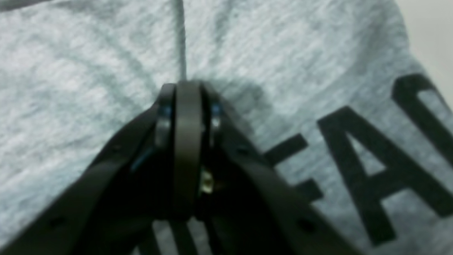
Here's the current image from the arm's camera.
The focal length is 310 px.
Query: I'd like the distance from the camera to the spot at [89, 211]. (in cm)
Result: 6.2 cm.
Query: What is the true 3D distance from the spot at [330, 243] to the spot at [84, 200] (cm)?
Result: 5.2 cm.
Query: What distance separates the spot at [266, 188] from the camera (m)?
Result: 0.074 m.
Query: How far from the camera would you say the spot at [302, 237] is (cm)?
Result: 6.3 cm.
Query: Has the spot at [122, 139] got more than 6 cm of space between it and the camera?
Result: Yes.
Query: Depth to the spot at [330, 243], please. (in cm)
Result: 6.3 cm.
